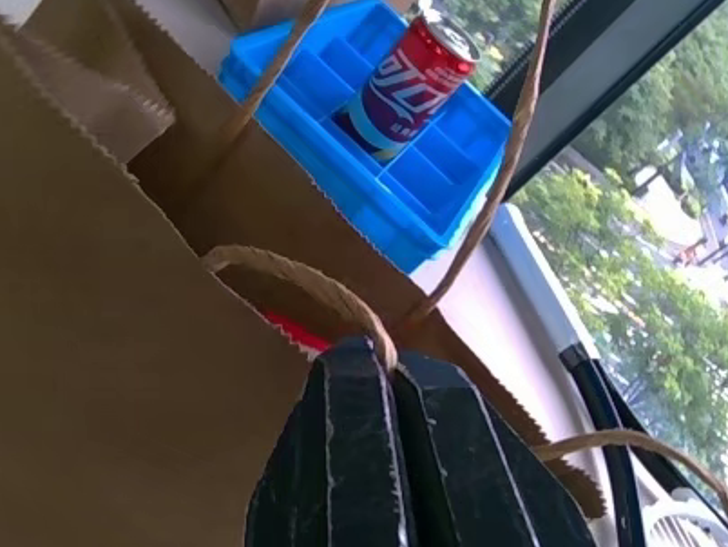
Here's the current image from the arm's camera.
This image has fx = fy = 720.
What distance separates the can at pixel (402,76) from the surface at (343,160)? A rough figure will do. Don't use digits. Ten centimetres.
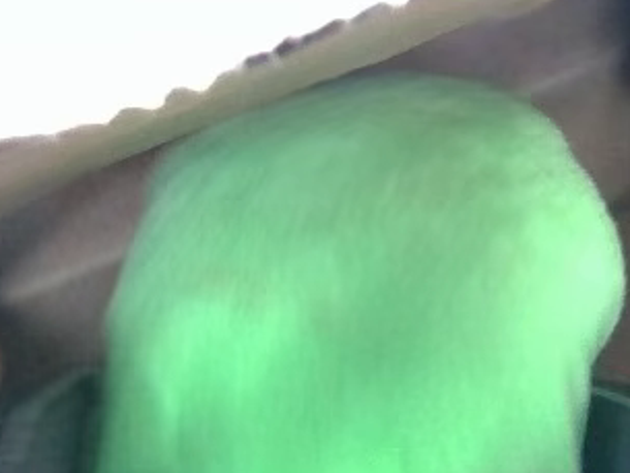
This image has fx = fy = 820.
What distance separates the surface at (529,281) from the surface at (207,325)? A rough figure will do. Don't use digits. Three centimetres.
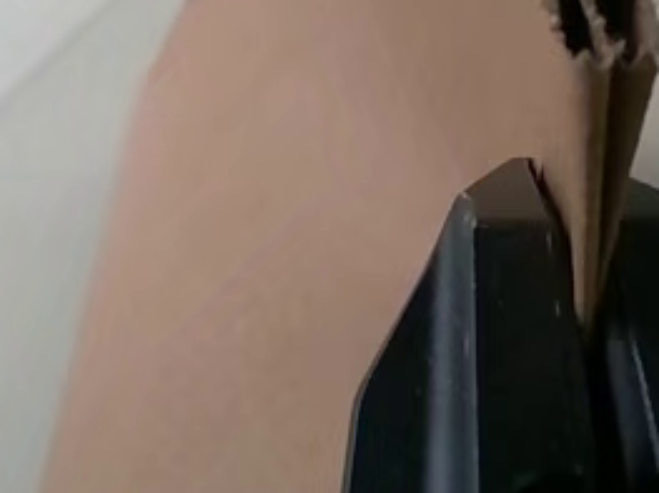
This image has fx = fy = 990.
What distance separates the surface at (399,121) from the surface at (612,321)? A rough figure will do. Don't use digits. Six centimetres.
